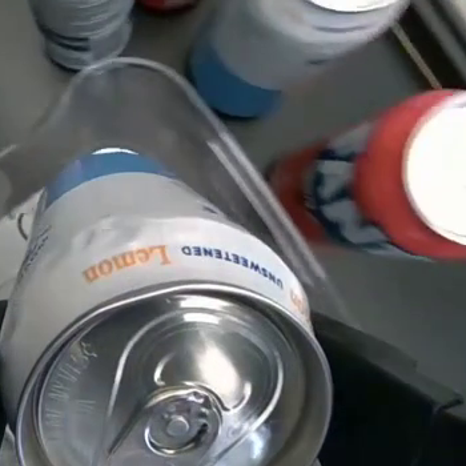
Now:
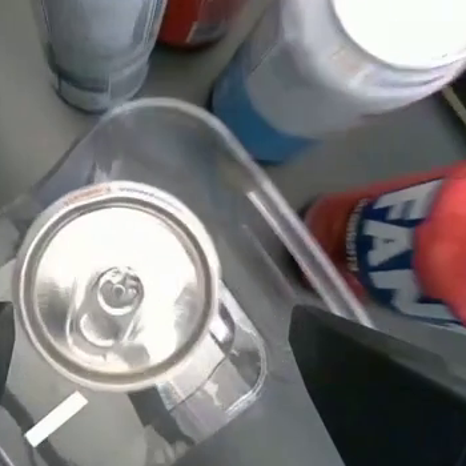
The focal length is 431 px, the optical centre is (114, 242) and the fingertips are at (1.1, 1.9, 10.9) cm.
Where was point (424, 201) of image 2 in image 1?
[358, 143]
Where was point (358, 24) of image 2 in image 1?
out of view
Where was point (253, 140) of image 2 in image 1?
[225, 96]
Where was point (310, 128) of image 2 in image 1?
[272, 79]
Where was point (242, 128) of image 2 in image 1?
[213, 85]
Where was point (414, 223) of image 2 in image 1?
[351, 160]
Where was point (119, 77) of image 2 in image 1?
[98, 37]
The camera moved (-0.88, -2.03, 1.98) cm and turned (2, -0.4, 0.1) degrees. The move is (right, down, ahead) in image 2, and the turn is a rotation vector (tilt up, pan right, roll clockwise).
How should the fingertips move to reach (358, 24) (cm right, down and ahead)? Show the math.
Match in image 1: out of view, so can't triangulate
Depth by eye ~ 12.6 cm
Right of the camera = (x - centre x) * depth / focal length = (358 - 114) * 12.6 / 431 = 7.1 cm
Down from the camera = (y - centre y) * depth / focal length = (24 - 242) * 12.6 / 431 = -6.4 cm
Offset = (right, down, depth) - fingertips = (7.1, -6.4, 12.6) - (1.1, 1.9, 10.9) = (6.0, -8.3, 1.7) cm
Is that point where the fingertips would close? no
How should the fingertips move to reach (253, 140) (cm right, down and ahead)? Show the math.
Match in image 1: (225, 96)
Lens distortion: small
Without the rotation = (225, 96) rotated by (-2, 0.4, -0.1) degrees = (227, 112)
Parallax in y = 112 - 140 = -28 px
Pixels from centre = 112 - 242 = -130 px
Depth = (focal length * move down - pixels from centre * move ahead) / parallax = (431 * (-2.03) - (-130) * 1.98) / (-28) = (-874.93 - (-257.4)) / (-28) = -617.53 / (-28) = 22.1 cm
Right of the camera = (x - centre x) * depth / focal length = (253 - 114) * 22.1 / 431 = 7.1 cm
Down from the camera = (y - centre y) * depth / focal length = (140 - 242) * 22.1 / 431 = -5.2 cm
Offset = (right, down, depth) - fingertips = (7.1, -5.2, 22.1) - (1.1, 1.9, 10.9) = (6.0, -7.1, 11.2) cm
Is that point where the fingertips would close? no
